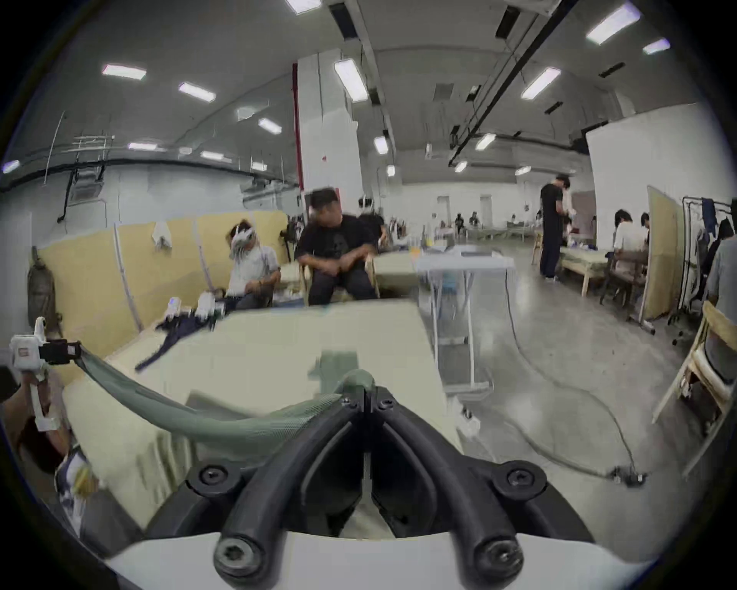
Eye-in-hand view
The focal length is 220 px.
### Pixel (355, 241) or pixel (513, 298), which one's closer?
1. pixel (355, 241)
2. pixel (513, 298)
1

### Where along the depth axis is pixel (318, 315), counting from the camera?
1. 0.9 m
2. 0.6 m
1

### Camera-to-pixel (370, 354) range?
1. 0.3 m
2. 0.6 m
2

### Say the depth of pixel (463, 363).
1. 1.3 m
2. 2.2 m
1

### What's the camera's distance to pixel (552, 331)?
1. 1.4 m
2. 0.7 m
1

### how far away is pixel (195, 393) from pixel (355, 241)
1. 0.6 m
2. 1.3 m
3. 0.3 m
2

### Give me the direct distance from pixel (513, 298) to pixel (370, 354).
1. 4.0 m
2. 2.1 m
2

